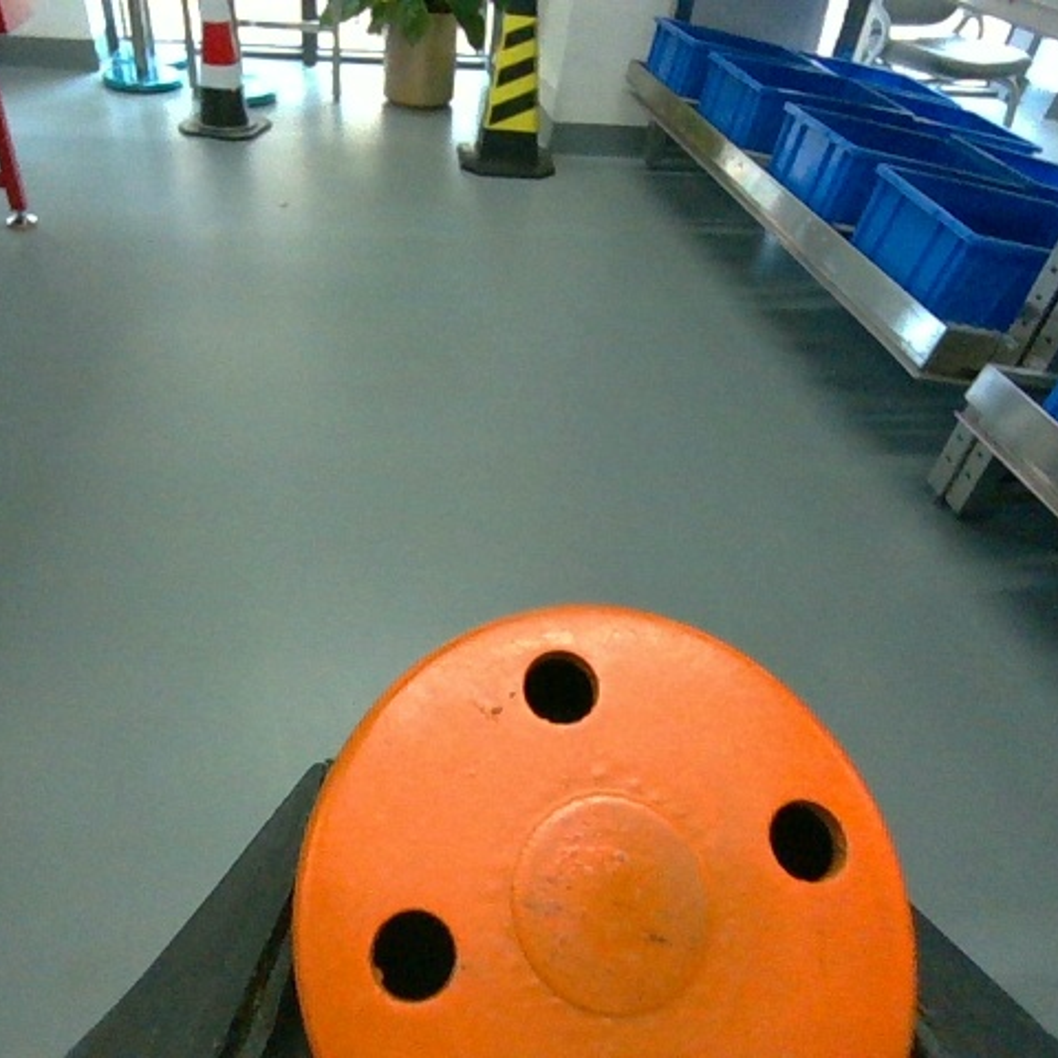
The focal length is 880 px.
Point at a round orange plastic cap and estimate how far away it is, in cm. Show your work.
Position in the image: (591, 838)
Endpoints: (309, 832), (887, 832)
Size in the image = 887 − 309 = 578 px
Physical size ≈ 4.5 cm
Distance = focal length × physical size / size in the image = 880 × 4.5 / 578 = 6.9 cm
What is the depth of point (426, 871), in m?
0.064
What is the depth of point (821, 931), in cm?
6.4
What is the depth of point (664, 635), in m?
0.070
